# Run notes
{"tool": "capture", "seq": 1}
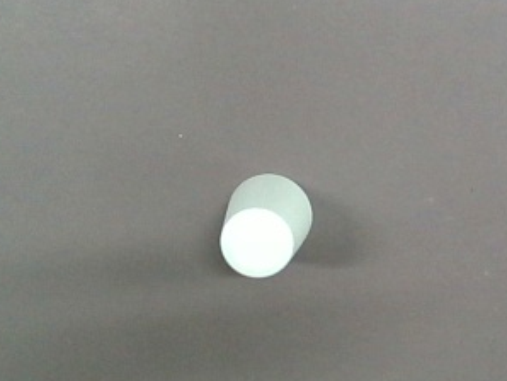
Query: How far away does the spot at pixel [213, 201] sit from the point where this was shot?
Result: 23.8 inches
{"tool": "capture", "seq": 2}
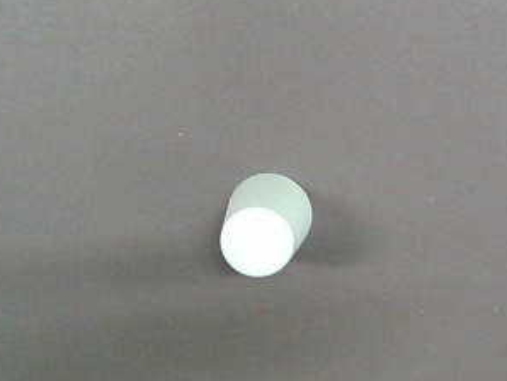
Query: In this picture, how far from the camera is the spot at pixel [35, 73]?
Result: 23.7 inches
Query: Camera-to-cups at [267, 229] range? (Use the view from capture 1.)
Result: 19.5 inches
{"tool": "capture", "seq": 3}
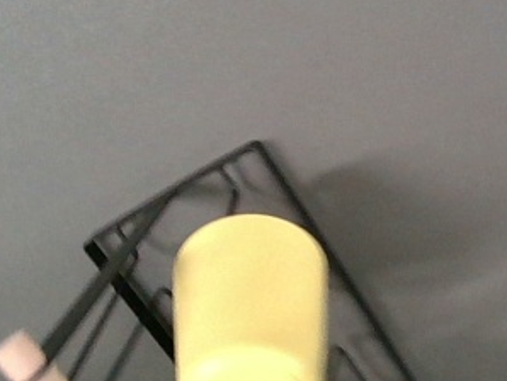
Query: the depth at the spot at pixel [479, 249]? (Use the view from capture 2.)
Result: 22.7 inches
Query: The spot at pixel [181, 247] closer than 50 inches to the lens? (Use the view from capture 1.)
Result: yes
